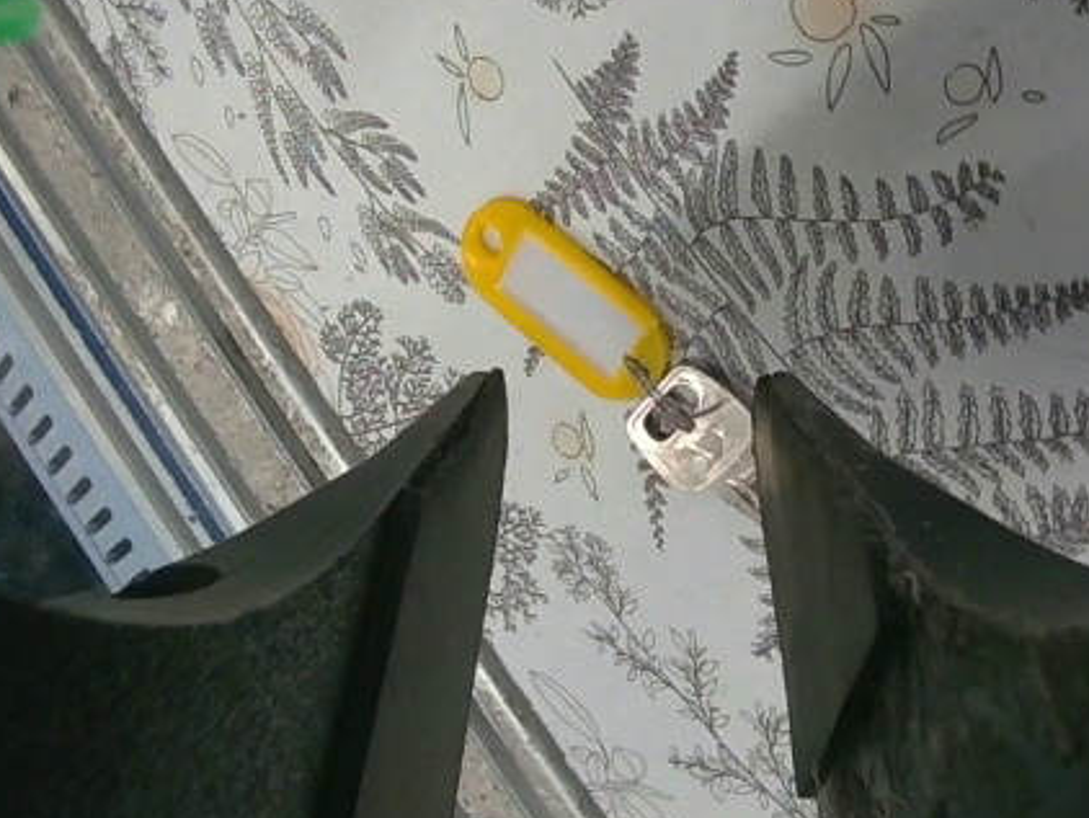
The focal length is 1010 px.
- What's the span of the yellow tag along its longest direction? Report lengths in inches. Roughly is fine.
- ~2 inches.
- How far back from the lens is the yellow tag? Report lengths in inches. Roughly is fine.
- ~8 inches.
